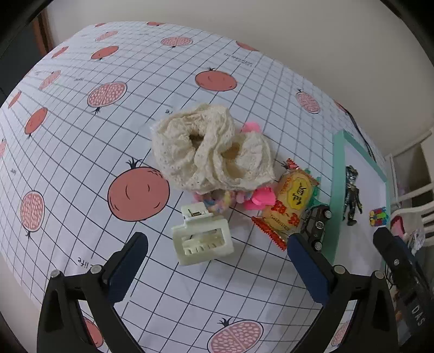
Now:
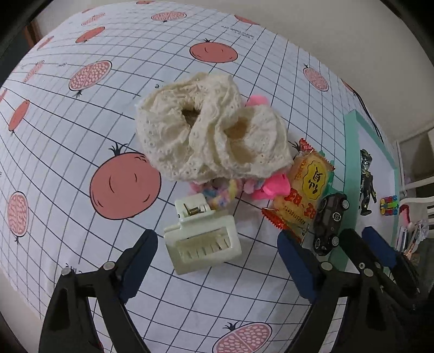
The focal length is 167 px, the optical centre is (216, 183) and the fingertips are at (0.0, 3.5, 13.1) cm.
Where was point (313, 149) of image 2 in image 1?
[299, 167]
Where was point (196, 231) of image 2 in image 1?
[197, 230]
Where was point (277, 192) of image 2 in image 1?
[264, 203]
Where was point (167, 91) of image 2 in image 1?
[177, 119]
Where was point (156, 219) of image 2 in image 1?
[164, 222]
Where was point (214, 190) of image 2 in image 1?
[213, 200]
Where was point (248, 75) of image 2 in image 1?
[244, 102]
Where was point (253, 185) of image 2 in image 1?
[243, 196]
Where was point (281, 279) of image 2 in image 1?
[270, 280]
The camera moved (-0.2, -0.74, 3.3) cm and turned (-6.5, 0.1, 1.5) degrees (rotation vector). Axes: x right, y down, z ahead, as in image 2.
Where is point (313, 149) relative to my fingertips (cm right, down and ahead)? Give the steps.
Same point in image 1: (299, 167)
Lens distortion: too large to triangulate
Estimated depth ≈ 15.7 cm
Right of the camera ≈ 10.7 cm
Down from the camera ≈ -3.7 cm
From the fingertips = (right, down, depth) − fingertips = (10.7, -3.7, 15.7) − (0.0, 3.5, 13.1) = (10.7, -7.2, 2.6) cm
Would the fingertips close on that exact spot? no
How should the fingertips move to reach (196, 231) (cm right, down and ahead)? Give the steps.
Same point in image 1: (197, 230)
Lens distortion: small
Corrected for the turn = (197, 230) rotated by (6.5, -0.1, -1.5) degrees = (198, 211)
Parallax in y = 211 − 231 = -20 px
Pixels from centre = 211 − 183 = 28 px
Depth = (focal length × move down − pixels from centre × move ahead) / parallax = (167 × (-0.74) − 28 × 3.3) / (-20) = (-123.58 − 92.4) / (-20) = -215.98 / (-20) = 10.8 cm
Right of the camera = (x − centre x) × depth / focal length = (196 − 216) × 10.8 / 167 = -1.3 cm
Down from the camera = (y − centre y) × depth / focal length = (231 − 183) × 10.8 / 167 = 3.1 cm
From the fingertips = (right, down, depth) − fingertips = (-1.3, 3.1, 10.8) − (0.0, 3.5, 13.1) = (-1.3, -0.4, -2.3) cm
Would the fingertips close on that exact spot? yes
